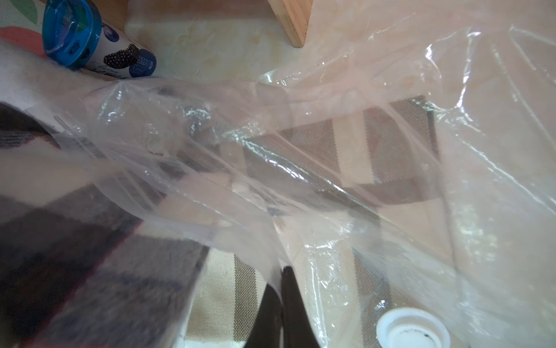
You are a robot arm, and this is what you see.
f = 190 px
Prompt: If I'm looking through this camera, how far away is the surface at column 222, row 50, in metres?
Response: roughly 0.296 metres

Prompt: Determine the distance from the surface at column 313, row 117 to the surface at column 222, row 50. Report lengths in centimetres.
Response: roughly 17.7 centimetres

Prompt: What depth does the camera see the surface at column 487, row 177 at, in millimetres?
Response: roughly 180 millimetres

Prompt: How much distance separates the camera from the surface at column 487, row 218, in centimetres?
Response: roughly 17.9 centimetres

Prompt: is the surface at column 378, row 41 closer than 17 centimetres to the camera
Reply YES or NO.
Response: NO

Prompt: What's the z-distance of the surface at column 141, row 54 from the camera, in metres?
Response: roughly 0.317 metres

